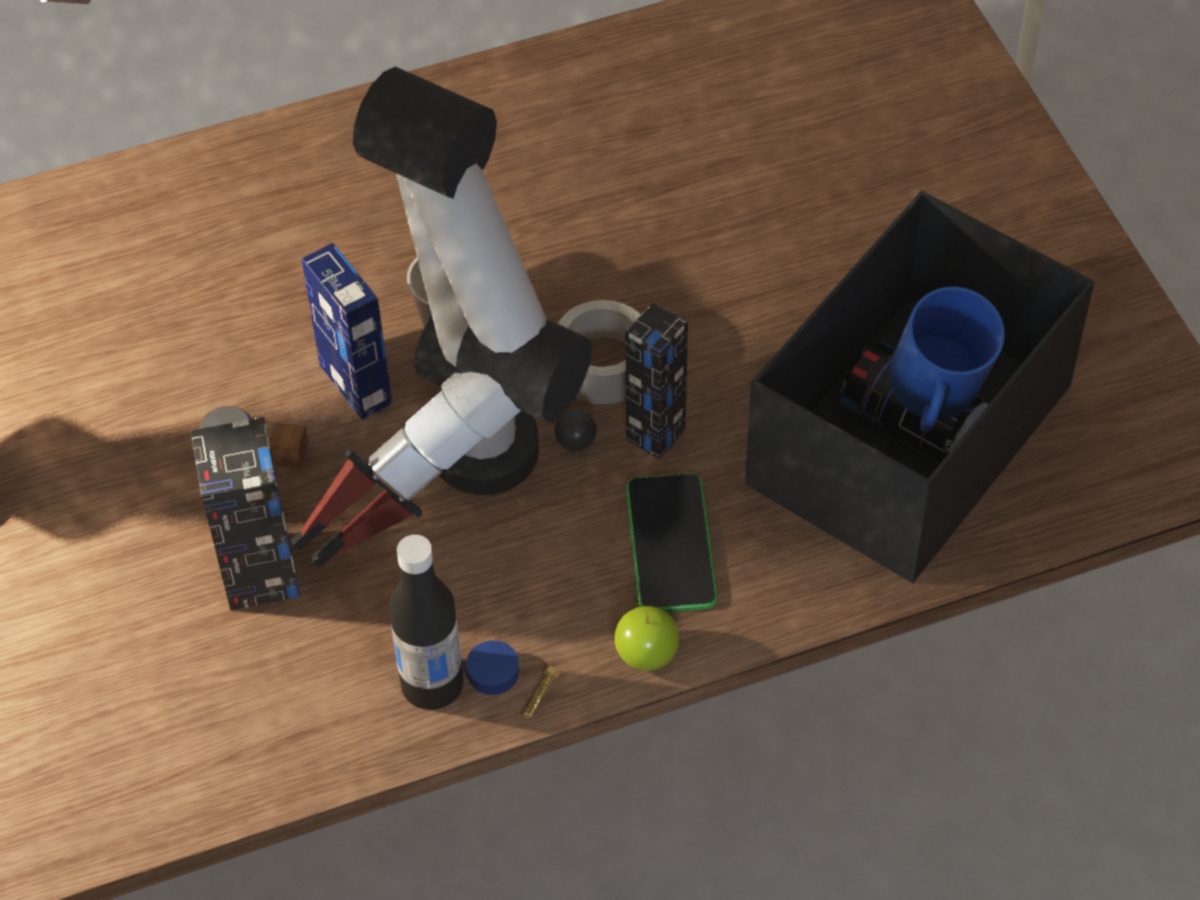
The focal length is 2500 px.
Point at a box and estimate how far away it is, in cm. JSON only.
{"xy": [656, 380], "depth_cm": 243.2}
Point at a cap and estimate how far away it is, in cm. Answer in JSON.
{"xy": [492, 667], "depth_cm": 237.5}
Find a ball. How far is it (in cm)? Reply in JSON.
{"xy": [575, 430], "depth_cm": 251.0}
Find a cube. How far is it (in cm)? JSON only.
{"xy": [288, 444], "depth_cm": 251.4}
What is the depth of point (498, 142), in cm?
279.2
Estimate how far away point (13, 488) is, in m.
2.526
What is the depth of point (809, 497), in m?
2.456
